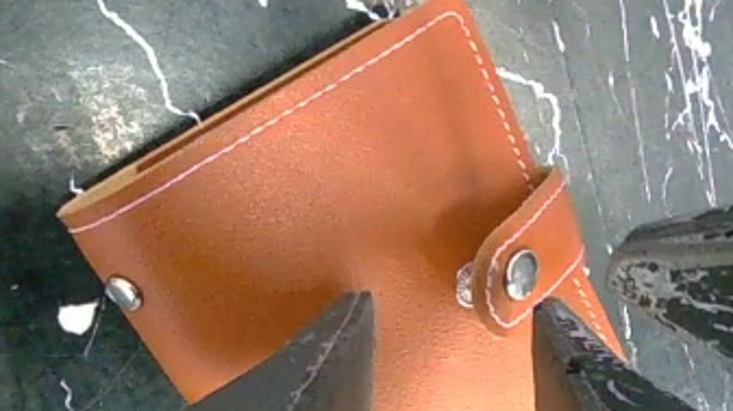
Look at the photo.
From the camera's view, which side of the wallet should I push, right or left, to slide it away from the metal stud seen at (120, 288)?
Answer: left
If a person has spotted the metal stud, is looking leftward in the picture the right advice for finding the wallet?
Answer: no
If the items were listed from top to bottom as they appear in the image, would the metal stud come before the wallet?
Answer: no
